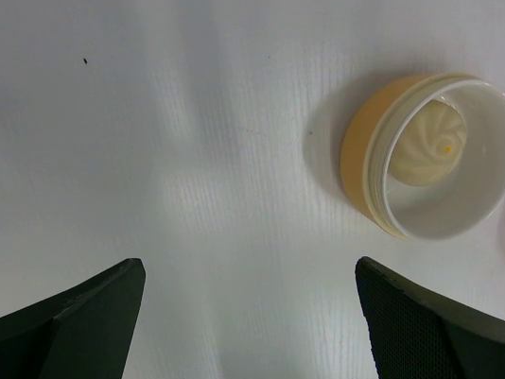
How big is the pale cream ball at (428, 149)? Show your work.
Physical size ≈ 5.7 cm
Edge pixels: (408, 184), (454, 108)
Size in pixels = √((454 - 408)² + (184 - 108)²) = 89 px
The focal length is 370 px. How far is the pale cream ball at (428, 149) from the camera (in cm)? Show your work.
Depth = focal length · physical size / size in pixels = 370 · 5.7 / 89 = 23.7 cm
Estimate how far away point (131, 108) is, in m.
0.227
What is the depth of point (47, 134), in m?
0.220
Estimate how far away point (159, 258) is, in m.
0.268
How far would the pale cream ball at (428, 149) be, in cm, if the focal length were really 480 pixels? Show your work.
Depth = focal length · physical size / size in pixels = 480 · 5.7 / 89 = 30.7 cm
